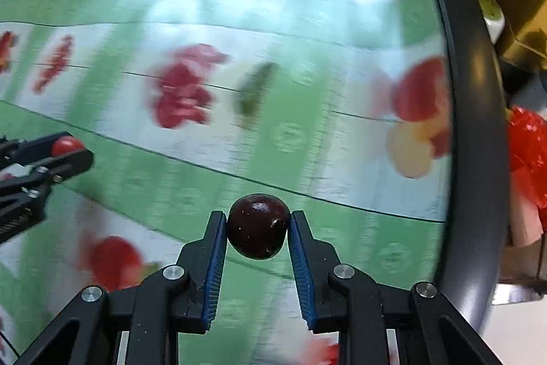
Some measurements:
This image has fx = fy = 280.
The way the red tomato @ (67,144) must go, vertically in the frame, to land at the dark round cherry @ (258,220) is down.
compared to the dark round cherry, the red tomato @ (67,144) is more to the left in this shot.
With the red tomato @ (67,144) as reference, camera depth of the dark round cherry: closer.
